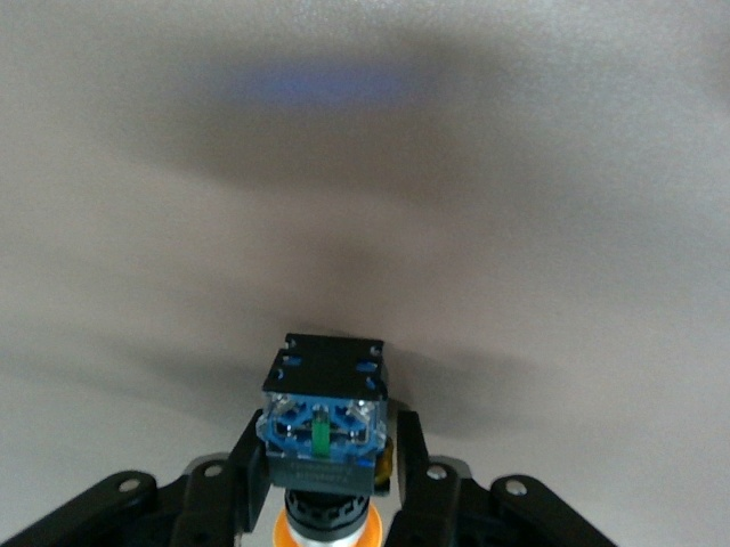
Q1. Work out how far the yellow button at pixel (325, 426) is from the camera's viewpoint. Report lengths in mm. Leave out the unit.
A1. 124

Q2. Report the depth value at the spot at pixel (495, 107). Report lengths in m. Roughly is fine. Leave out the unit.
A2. 0.11

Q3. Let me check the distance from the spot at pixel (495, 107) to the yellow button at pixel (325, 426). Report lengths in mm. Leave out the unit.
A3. 96

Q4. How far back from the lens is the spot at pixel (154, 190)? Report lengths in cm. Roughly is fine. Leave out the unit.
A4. 12

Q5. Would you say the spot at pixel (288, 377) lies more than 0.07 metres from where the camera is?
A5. yes

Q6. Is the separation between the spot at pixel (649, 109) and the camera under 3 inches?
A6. no

